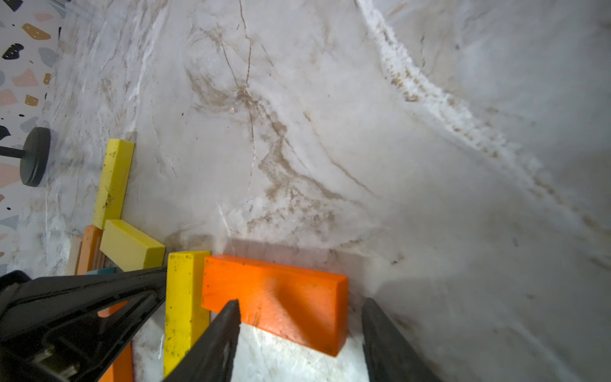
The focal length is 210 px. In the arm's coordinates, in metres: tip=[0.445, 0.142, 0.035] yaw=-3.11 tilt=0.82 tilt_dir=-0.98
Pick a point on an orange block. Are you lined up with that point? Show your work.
Orange block: pixel (274, 298)
Where the gripper would land if lowered straight down: (305, 310)
Gap right in the image ≈ -0.017 m
Gap up in the image ≈ 0.003 m
Image right, in the arm's axes = (cos(yaw), sin(yaw)) = (cos(-3.11), sin(-3.11)) = (-1.000, -0.032)
Image up, in the arm's axes = (-sin(yaw), cos(yaw)) = (0.032, -1.000)
Move = gap right × image right + gap up × image up = -0.017 × (-1.000, -0.032) + 0.003 × (0.032, -1.000) = (0.017, -0.002) m
New position = tip + move = (0.445, 0.142) + (0.017, -0.002) = (0.462, 0.140) m
Distance to move = √(0.017² + (-0.002)²) = 0.017 m
Lined up (within 0.02 m)? 0.017 < 0.02, so yes
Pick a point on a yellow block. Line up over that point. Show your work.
Yellow block: pixel (185, 304)
Where the gripper would land if lowered straight down: (305, 310)
Gap right in the image ≈ -0.089 m
Gap up in the image ≈ -0.010 m (measured in the arm's xy plane; from this camera angle, the point appears above the landing spot)
Image right, in the arm's axes = (cos(yaw), sin(yaw)) = (cos(-3.11), sin(-3.11)) = (-1.000, -0.032)
Image up, in the arm's axes = (-sin(yaw), cos(yaw)) = (0.032, -1.000)
Move = gap right × image right + gap up × image up = -0.089 × (-1.000, -0.032) + (-0.010) × (0.032, -1.000) = (0.089, 0.013) m
New position = tip + move = (0.445, 0.142) + (0.089, 0.013) = (0.534, 0.155) m
Distance to move = √(0.089² + 0.013²) = 0.090 m
Lined up before the move (within 0.02 m)? 0.090 ≥ 0.02, so no
